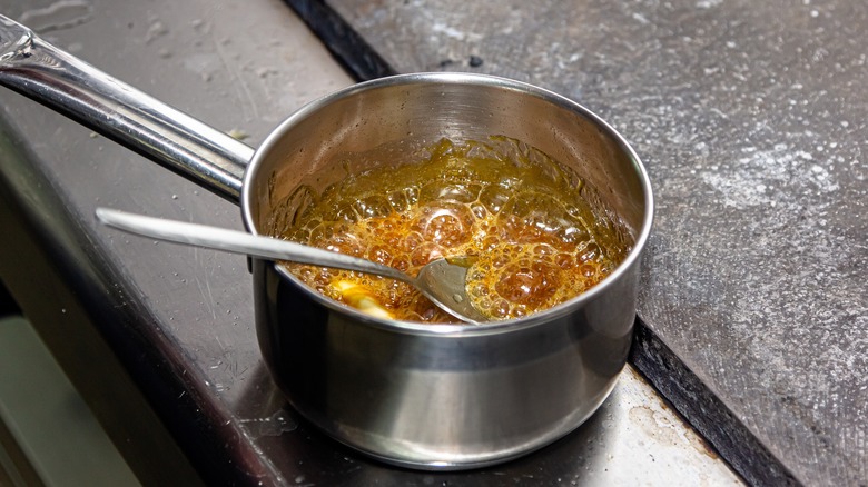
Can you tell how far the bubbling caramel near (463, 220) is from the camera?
About 66.7 cm

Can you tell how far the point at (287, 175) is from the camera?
About 62.8 cm

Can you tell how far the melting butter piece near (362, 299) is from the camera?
About 60.2 cm

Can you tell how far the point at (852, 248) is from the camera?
About 70.5 cm

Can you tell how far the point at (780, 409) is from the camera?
About 62.2 cm

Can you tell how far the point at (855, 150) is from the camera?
About 76.9 cm

